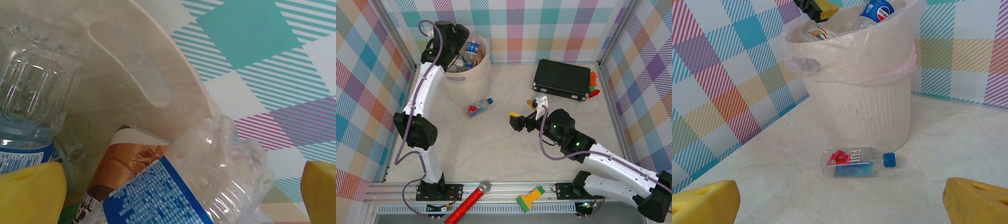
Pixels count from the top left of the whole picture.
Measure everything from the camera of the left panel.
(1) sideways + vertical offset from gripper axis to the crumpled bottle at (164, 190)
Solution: Left by 0.4 inches / down by 1.7 inches.
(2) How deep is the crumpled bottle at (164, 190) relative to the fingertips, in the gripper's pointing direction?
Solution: 1.2 inches.
